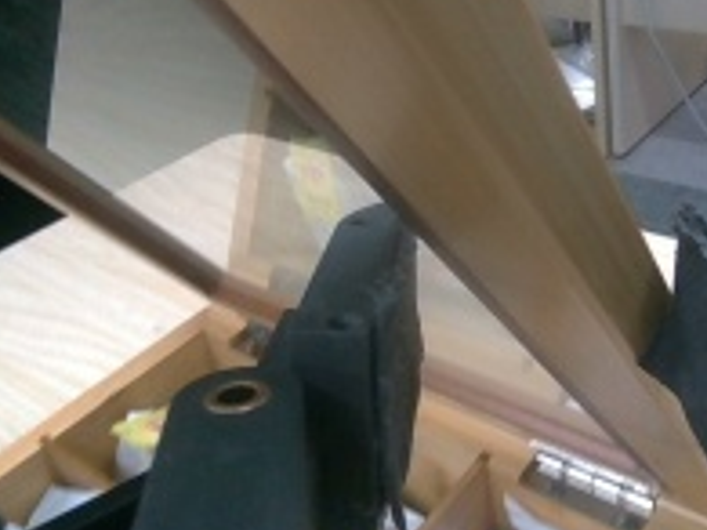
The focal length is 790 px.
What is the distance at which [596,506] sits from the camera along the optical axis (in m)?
0.221

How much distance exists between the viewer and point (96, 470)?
0.992ft

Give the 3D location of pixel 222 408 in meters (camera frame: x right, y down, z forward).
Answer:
(-0.011, 0.012, 0.070)

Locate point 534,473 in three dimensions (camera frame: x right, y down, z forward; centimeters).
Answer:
(5.5, 6.2, 23.6)

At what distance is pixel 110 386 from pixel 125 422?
0.74 inches

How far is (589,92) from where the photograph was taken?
184.1 centimetres

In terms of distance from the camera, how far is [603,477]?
8.88 inches

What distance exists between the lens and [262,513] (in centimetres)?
5.8

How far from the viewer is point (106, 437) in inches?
12.04

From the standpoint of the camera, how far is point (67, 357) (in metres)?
0.466

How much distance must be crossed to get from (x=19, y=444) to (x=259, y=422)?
0.848 ft

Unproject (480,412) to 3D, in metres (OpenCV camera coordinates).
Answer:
(0.042, 0.047, 0.254)

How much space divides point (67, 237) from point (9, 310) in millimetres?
77

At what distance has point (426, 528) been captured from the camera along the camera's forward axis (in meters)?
0.228

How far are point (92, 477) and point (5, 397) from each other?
195 millimetres

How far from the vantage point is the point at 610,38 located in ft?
5.106
